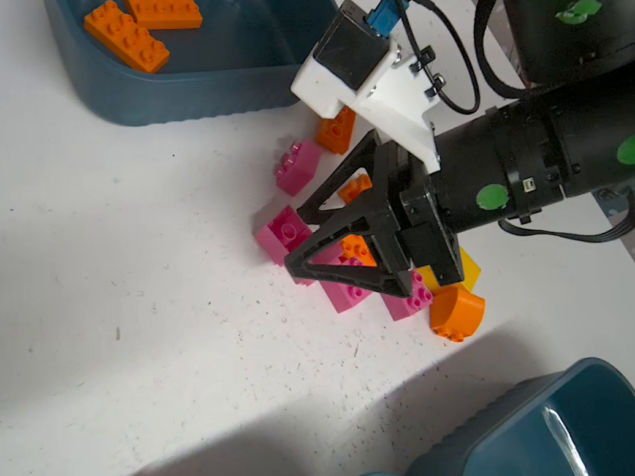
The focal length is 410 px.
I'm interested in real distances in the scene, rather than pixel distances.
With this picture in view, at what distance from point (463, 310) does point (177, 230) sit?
9.99 inches

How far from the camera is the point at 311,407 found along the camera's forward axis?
300 mm

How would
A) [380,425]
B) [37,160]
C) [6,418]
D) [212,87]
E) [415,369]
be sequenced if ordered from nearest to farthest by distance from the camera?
[6,418], [37,160], [212,87], [380,425], [415,369]

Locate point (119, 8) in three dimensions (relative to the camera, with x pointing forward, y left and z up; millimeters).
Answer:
(322, 162, 176)

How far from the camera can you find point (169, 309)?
266mm

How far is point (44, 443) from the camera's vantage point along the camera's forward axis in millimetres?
194

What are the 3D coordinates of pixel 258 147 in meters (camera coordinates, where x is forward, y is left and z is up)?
(0.369, 0.055, 0.074)

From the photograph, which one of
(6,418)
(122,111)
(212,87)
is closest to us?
(6,418)

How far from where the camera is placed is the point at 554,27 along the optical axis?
0.215 m

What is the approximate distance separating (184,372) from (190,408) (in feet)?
0.073

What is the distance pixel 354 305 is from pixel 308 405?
8.1 cm

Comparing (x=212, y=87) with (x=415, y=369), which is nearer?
(x=212, y=87)

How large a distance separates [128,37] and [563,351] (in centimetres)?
50.9

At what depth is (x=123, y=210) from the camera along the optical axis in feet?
0.896

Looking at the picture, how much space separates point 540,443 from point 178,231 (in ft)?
1.208

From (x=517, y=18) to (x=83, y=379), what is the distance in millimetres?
283

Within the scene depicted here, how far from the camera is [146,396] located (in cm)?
23.6

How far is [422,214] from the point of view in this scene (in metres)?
0.238

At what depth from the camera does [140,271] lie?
263 mm

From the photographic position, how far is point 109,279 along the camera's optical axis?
0.249 metres

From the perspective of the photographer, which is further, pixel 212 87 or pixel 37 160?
pixel 212 87

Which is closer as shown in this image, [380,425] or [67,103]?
[67,103]

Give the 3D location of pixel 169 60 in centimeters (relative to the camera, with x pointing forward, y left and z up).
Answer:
(34.6, 12.8, 14.3)
